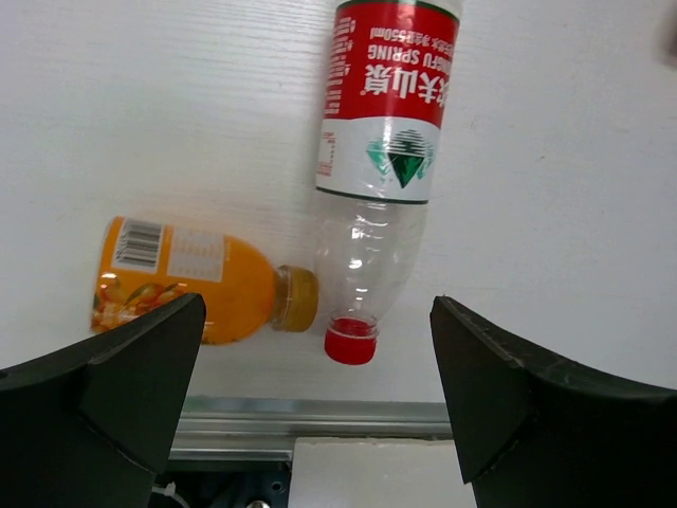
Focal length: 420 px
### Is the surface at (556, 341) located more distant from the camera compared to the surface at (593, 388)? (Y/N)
Y

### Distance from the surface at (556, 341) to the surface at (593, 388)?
10.7in

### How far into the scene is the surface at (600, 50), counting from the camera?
10.0in

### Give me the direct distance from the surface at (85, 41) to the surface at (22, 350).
7.7in

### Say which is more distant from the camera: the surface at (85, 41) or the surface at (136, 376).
The surface at (85, 41)

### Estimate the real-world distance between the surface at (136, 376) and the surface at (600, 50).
12.1in

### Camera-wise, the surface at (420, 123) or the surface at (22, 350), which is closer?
The surface at (420, 123)

